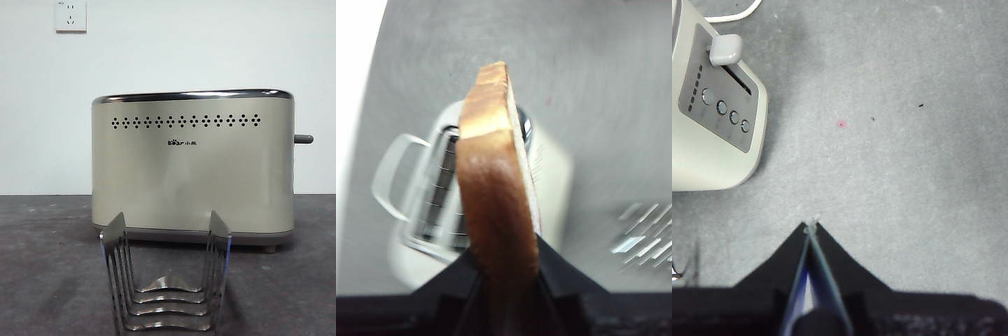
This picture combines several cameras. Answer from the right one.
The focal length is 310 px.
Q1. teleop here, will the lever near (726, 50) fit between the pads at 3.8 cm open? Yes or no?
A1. Yes.

